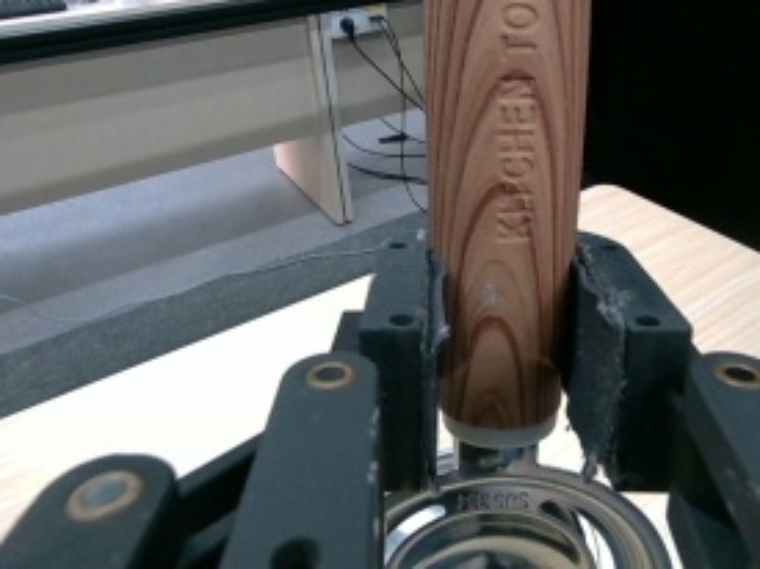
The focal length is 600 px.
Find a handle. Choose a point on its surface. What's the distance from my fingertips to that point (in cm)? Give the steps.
Where the fingertips would meet: at (501, 277), depth ≈ 11.4 cm
Handle: at (507, 156), depth ≈ 9.1 cm
Forward = object depth − fingertip depth = 9.1 − 11.4 = -2.3 cm
Right of the fingertips ≈ -0.1 cm
Down from the fingertips ≈ -2.0 cm
Distance = √(forward² + right² + down²) = √((-2.3)² + (-0.1)² + (-2.0)²) = 3.0 cm
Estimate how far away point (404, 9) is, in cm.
200.4
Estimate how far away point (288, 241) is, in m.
2.242
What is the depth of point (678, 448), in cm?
7.8
